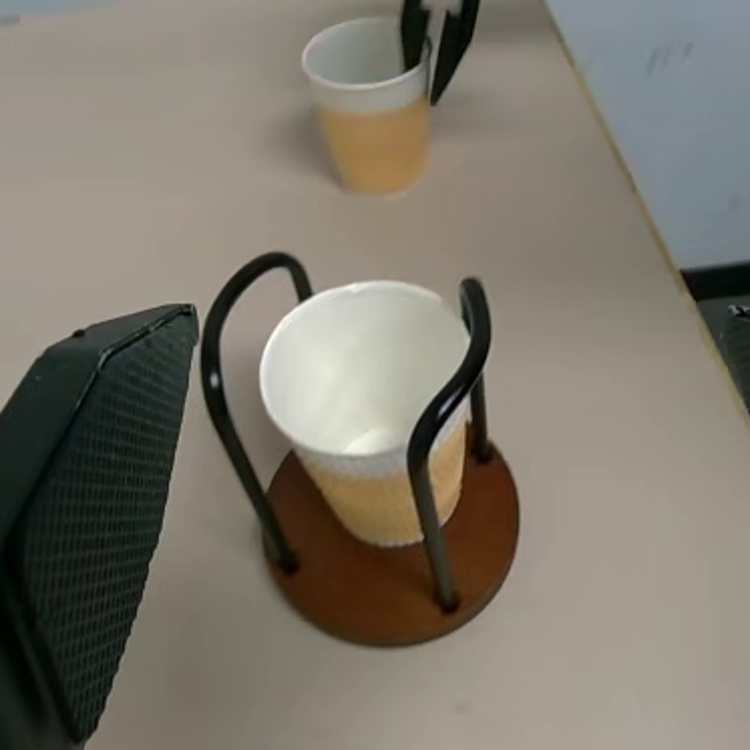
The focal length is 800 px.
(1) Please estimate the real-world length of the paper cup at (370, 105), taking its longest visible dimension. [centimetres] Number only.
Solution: 10.1
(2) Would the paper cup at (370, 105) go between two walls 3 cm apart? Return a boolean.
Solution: false
